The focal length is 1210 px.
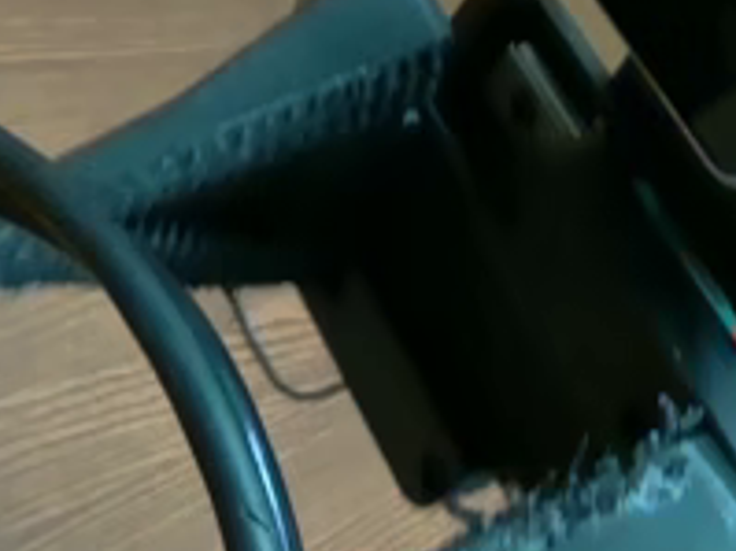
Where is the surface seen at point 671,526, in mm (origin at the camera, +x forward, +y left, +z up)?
(151, -38, -32)

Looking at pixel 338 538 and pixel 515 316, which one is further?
pixel 338 538

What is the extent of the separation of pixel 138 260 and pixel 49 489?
61.5 centimetres

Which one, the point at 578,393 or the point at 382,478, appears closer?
the point at 578,393

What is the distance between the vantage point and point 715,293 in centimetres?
17.8

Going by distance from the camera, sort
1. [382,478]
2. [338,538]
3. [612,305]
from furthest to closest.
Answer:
[382,478] > [338,538] > [612,305]

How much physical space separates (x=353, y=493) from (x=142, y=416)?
194mm

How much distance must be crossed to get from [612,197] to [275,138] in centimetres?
5.1

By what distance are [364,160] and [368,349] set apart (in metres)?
0.04

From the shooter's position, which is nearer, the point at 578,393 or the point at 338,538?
the point at 578,393

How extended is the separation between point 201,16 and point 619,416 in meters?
0.83

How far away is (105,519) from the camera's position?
0.70 m

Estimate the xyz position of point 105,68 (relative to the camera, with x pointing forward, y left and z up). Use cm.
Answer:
(84.5, 18.5, 14.4)

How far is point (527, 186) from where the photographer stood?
0.18 meters

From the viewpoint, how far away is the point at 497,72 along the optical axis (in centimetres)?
19.8

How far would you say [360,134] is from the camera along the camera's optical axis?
0.607ft

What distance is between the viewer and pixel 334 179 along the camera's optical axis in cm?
19.1

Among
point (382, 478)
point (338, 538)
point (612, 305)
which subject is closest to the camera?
point (612, 305)

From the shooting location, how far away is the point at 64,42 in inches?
32.37

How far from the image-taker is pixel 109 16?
866mm

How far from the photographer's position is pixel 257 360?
0.84 m

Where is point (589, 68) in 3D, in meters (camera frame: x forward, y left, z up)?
(0.196, -0.036, 0.033)

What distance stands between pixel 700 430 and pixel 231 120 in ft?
0.25
